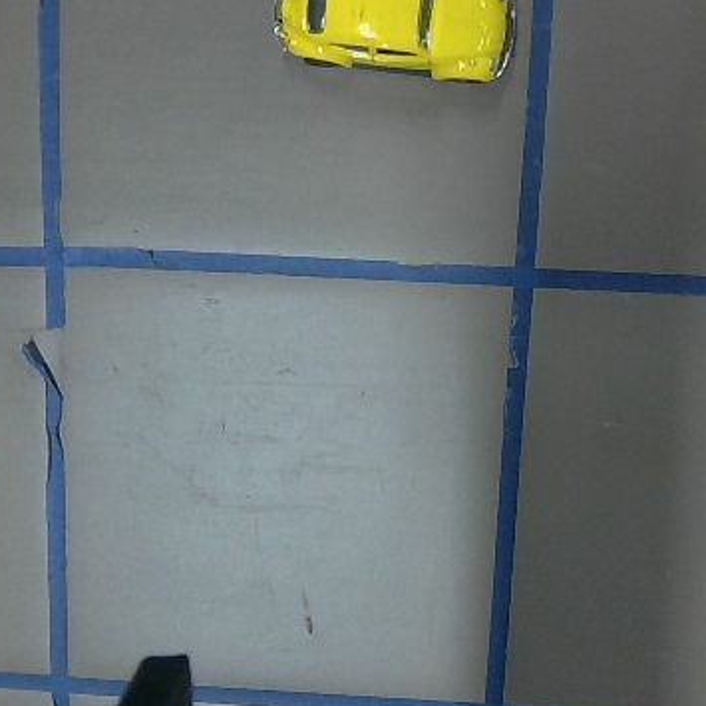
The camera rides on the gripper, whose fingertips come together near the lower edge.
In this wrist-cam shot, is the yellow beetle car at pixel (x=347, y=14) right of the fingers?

No.

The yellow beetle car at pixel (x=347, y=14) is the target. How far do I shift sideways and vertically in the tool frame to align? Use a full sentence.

To center the yellow beetle car at pixel (x=347, y=14) on the tool axis, the gripper moves 3.5 cm to the left and 18.0 cm up.

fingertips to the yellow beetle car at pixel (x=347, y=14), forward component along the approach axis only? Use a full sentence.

The forward offset of the yellow beetle car at pixel (x=347, y=14) from the gripper's fingertips along the gripper's axis is 27.8 cm.

